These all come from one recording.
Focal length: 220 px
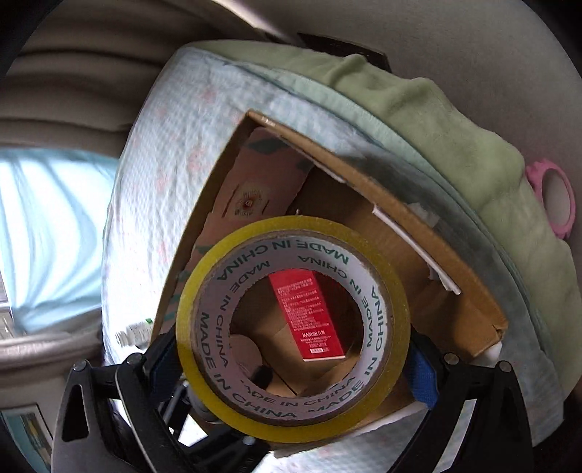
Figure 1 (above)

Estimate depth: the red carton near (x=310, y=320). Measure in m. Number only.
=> 0.165
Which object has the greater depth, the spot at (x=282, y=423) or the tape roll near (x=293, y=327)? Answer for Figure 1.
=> tape roll near (x=293, y=327)
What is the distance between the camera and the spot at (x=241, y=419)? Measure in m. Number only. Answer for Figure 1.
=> 0.064
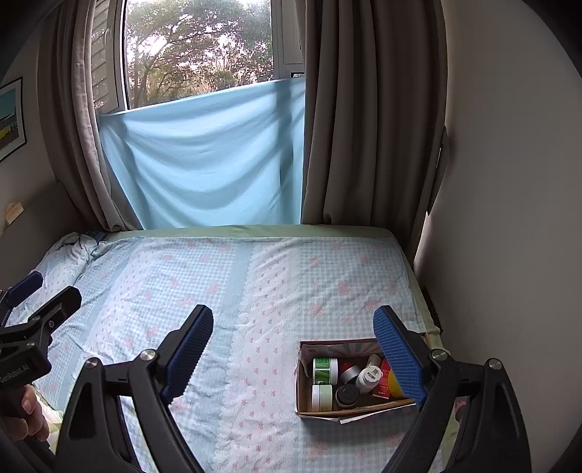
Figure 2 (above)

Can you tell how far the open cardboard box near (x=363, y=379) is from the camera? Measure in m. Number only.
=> 0.401
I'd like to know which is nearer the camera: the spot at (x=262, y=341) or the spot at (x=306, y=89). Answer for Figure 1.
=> spot at (x=306, y=89)
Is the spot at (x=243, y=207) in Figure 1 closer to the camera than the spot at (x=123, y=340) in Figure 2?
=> Yes
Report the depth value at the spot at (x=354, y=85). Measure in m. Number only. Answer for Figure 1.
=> 0.173
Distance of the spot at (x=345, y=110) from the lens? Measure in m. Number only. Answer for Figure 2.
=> 0.664
